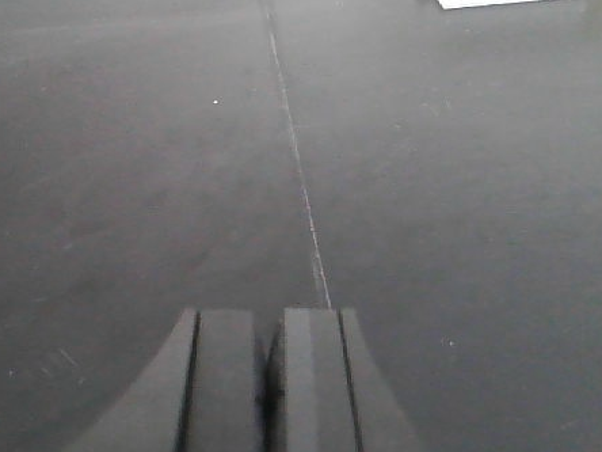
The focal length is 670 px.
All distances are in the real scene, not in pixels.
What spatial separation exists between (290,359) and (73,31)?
563 millimetres

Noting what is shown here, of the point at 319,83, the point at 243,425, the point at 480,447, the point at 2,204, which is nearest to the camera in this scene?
the point at 243,425

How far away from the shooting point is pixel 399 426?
3.42 inches

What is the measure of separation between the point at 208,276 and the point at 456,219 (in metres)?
0.135

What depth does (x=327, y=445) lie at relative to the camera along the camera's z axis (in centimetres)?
8.5

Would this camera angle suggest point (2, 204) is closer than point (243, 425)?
No

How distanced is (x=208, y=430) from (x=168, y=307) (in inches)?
9.16

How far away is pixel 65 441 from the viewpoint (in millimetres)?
263

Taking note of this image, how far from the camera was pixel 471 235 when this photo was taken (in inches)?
13.72

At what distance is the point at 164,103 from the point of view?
18.71 inches

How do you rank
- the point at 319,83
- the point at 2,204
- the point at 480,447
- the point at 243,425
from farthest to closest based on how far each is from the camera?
the point at 319,83, the point at 2,204, the point at 480,447, the point at 243,425

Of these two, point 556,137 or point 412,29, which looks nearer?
point 556,137

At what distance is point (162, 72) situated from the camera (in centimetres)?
51.7

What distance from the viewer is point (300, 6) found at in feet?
2.041

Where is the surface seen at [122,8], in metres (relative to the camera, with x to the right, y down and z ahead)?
(-0.171, -0.209, 0.628)

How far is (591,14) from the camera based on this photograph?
0.574 m

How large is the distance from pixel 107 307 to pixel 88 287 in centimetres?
1.9

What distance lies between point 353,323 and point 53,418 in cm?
20.1

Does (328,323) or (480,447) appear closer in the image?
(328,323)

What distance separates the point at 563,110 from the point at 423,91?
0.092 metres

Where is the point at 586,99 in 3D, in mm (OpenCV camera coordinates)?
(192, -85, 458)

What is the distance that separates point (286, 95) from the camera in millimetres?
478

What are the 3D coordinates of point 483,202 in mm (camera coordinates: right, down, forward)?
(99, -13, 371)
